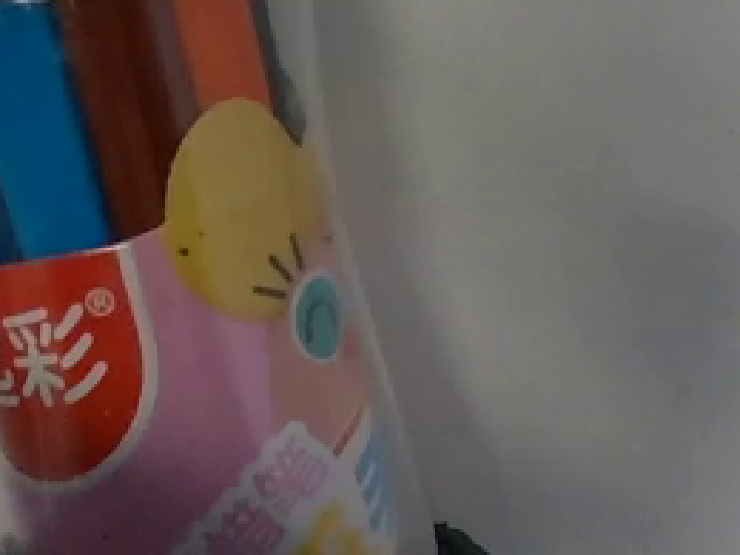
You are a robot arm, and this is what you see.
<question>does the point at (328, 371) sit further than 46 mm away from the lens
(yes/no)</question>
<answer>yes</answer>
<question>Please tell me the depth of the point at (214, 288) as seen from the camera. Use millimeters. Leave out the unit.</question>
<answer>100</answer>
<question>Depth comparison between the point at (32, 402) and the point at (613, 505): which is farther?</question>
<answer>point at (613, 505)</answer>
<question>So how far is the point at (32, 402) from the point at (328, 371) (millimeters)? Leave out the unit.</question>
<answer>28</answer>
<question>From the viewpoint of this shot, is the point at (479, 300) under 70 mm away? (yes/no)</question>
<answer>no</answer>
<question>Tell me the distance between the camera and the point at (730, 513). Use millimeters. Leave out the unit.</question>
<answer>145</answer>
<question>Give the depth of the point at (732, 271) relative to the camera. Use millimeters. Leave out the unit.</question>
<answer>135</answer>
